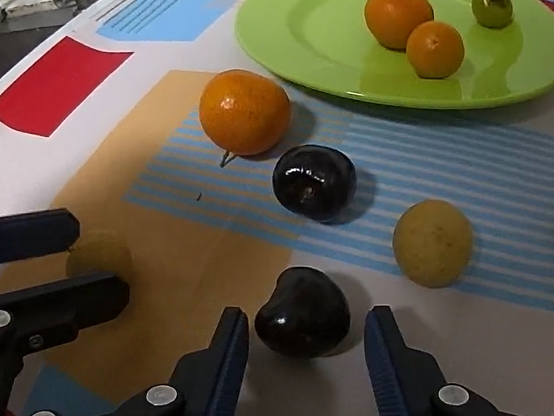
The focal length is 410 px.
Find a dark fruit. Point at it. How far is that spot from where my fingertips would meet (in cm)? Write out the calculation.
Where the fingertips would meet: at (309, 320), depth ≈ 12.9 cm
Dark fruit: at (305, 319), depth ≈ 11.1 cm
Ahead = object depth - fingertip depth = 11.1 - 12.9 = -1.8 cm
Right of the fingertips ≈ -0.1 cm
Down from the fingertips ≈ -0.5 cm
Total distance = sqrt(ahead^2 + right^2 + down^2) = sqrt((-1.8)^2 + (-0.1)^2 + (-0.5)^2) = 1.9 cm
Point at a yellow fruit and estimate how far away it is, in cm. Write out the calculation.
Location: (434, 234)
Edges: (418, 284), (446, 202)
Apparent size = sqrt((446 - 418)^2 + (284 - 202)^2) = 87 px
Physical size ≈ 2.8 cm
Depth = focal length * physical size / apparent size = 410 * 2.8 / 87 = 13.2 cm
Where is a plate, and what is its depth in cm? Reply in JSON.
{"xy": [301, 24], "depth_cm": 25.0}
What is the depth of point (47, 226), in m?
0.133
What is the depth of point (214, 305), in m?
0.139
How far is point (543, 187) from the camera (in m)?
0.159
